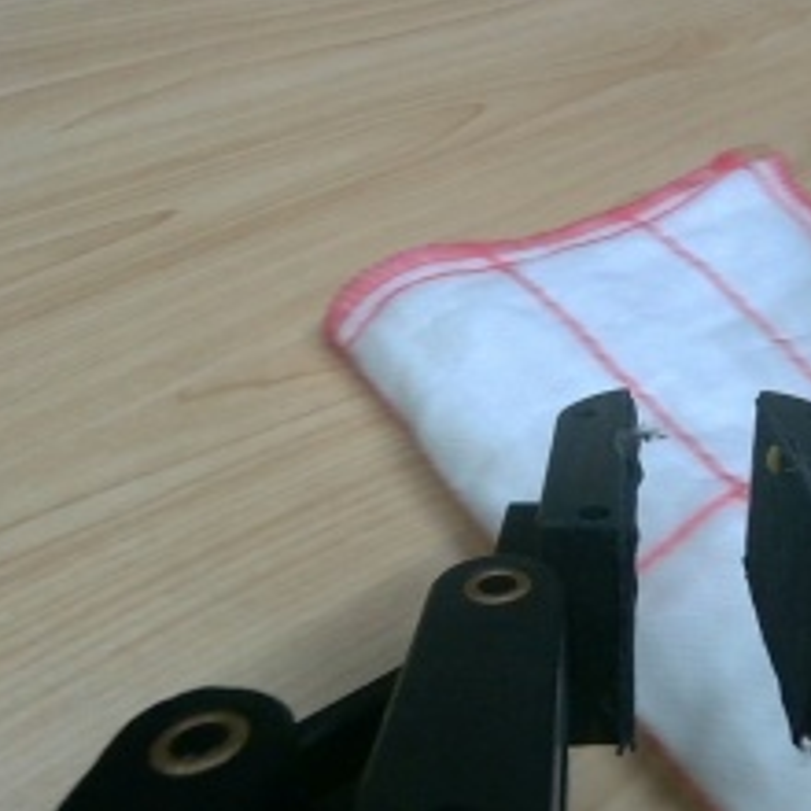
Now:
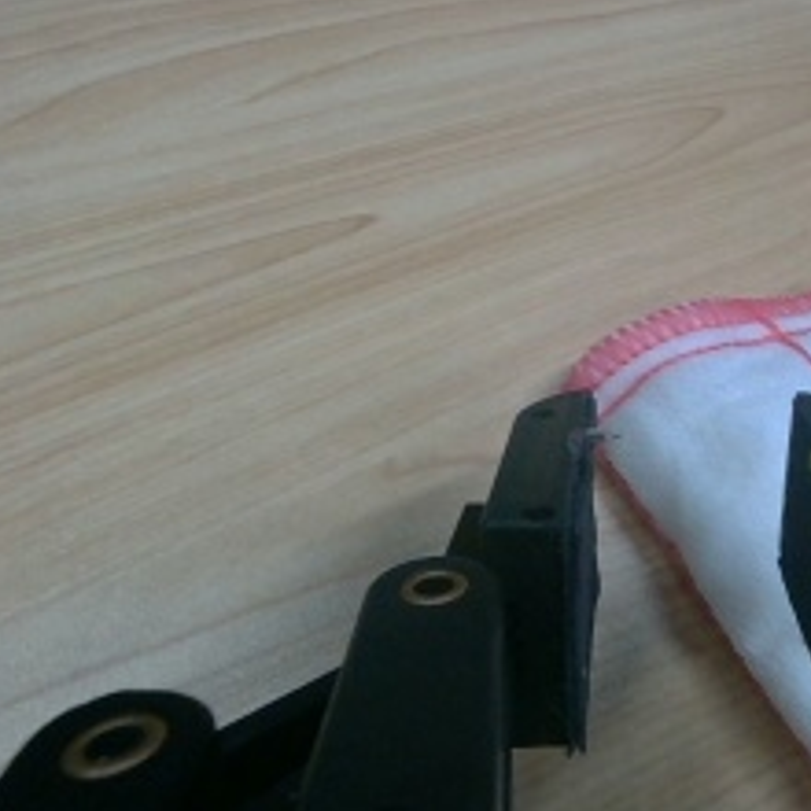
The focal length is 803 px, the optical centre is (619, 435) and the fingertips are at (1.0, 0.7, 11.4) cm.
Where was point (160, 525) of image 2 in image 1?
out of view
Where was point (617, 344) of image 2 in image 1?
[361, 281]
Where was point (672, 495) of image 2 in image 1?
[403, 388]
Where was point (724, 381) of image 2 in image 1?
[444, 297]
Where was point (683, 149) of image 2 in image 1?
[447, 138]
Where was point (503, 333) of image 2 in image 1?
[283, 289]
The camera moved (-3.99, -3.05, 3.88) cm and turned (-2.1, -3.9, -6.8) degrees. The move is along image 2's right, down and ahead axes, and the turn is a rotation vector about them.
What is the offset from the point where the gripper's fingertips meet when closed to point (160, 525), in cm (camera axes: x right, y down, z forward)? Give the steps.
In image 1: out of view, so can't triangulate
Depth: about 12.3 cm
Right of the camera = (x - centre x) * depth / focal length = (160 - 619) * 12.3 / 803 = -7.0 cm
Down from the camera = (y - centre y) * depth / focal length = (525 - 435) * 12.3 / 803 = 1.4 cm
From the fingertips = (right, down, depth) - fingertips = (-7.0, 1.4, 12.3) - (1.0, 0.7, 11.4) = (-8.0, 0.7, 0.9) cm
Between the fingers? no
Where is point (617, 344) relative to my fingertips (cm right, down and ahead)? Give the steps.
In image 1: (361, 281)
Lens distortion: small
Corrected for the turn = (361, 281) rotated by (2.1, 3.9, 6.8) degrees = (440, 227)
Disparity in x = 440 - 617 = -177 px
Pixels from centre = 440 - 619 = -179 px
Depth = (focal length * move right - pixels from centre * move ahead) / disparity = (803 * (-3.99) - (-179) * 3.88) / (-177) = (-3203.97 - (-694.52)) / (-177) = -2509.45 / (-177) = 14.2 cm
Right of the camera = (x - centre x) * depth / focal length = (617 - 619) * 14.2 / 803 = 0.0 cm
Down from the camera = (y - centre y) * depth / focal length = (344 - 435) * 14.2 / 803 = -1.6 cm
From the fingertips = (right, down, depth) - fingertips = (0.0, -1.6, 14.2) - (1.0, 0.7, 11.4) = (-1.0, -2.3, 2.8) cm
Between the fingers? no
